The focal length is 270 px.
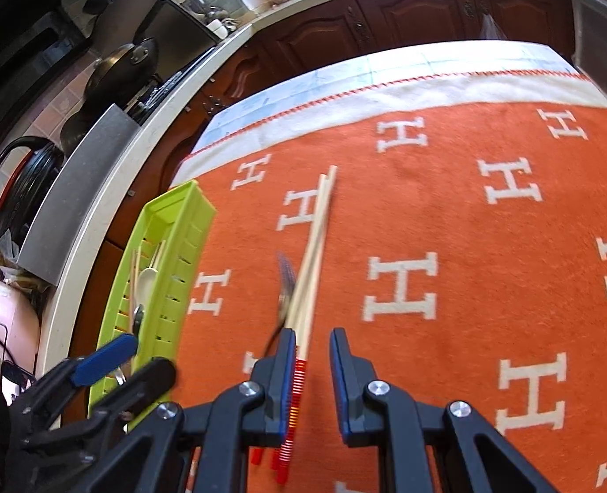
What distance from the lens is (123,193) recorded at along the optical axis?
375mm

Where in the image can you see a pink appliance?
(6, 319)

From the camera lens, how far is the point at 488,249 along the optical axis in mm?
144

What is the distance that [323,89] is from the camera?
0.35 m

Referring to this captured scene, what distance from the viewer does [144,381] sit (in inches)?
4.02

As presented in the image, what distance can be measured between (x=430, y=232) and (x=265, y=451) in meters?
0.19

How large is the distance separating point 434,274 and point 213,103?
64.2 cm

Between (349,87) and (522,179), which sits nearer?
(522,179)

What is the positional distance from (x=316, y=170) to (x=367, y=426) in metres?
0.23

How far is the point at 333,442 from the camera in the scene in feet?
0.43

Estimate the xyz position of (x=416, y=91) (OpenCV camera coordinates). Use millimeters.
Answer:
(125, -178, 250)

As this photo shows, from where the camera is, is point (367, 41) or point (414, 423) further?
point (367, 41)

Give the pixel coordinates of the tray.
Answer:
[178,209]

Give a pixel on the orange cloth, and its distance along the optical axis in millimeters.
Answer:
[464,235], 157 millimeters

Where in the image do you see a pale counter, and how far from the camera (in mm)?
(103, 209), 343 mm

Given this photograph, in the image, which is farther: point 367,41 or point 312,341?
point 367,41

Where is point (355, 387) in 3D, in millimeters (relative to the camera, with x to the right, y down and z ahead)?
(17, 46, 78)

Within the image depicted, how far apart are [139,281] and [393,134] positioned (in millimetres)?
315

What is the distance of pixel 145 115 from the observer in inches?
18.97

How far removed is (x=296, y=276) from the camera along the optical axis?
0.20m

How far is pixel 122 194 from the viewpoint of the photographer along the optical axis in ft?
1.23
